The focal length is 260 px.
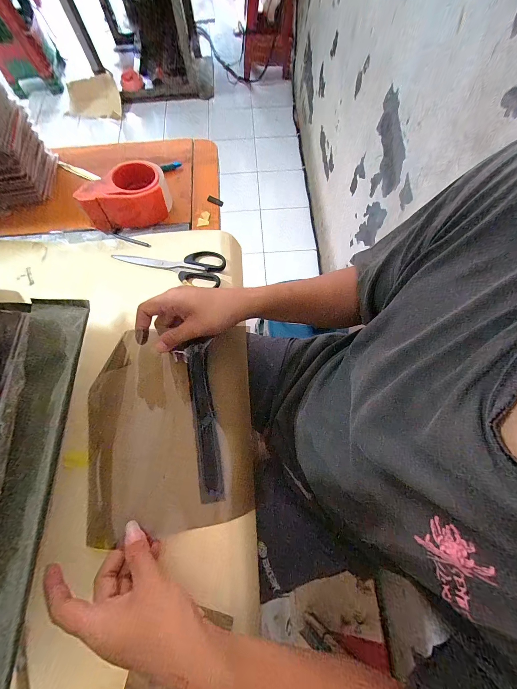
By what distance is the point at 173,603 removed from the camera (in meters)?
0.245

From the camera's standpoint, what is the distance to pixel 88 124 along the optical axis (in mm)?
1958

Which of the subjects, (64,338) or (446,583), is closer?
(446,583)

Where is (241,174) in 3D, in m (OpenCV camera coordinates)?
(-0.104, -1.076, 1.629)

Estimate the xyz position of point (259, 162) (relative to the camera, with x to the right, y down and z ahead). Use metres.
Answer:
(0.006, -1.305, 1.843)

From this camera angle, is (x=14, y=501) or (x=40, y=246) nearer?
(x=14, y=501)

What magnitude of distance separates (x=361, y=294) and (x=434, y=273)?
0.169m

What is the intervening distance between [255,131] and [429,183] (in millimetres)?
2002

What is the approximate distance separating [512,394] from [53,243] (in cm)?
63.8

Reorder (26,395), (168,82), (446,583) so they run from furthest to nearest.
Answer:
(168,82) > (26,395) > (446,583)

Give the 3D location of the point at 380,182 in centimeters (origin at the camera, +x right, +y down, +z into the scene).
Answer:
(33.3, -44.3, 70.5)

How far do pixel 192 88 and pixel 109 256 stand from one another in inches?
93.92

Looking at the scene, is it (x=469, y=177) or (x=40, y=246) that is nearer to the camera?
(x=469, y=177)

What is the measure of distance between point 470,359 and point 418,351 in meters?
0.045

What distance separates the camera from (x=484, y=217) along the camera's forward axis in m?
0.193

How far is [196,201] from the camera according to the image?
48.1 cm

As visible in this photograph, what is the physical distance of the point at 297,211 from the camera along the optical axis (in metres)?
1.467

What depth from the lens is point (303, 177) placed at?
166.1cm

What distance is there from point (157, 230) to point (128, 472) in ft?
1.282

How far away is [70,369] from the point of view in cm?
28.6

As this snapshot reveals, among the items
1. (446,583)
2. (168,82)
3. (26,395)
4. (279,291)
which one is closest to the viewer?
(446,583)

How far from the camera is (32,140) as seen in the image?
1.510 feet

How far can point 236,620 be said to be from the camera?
293 mm
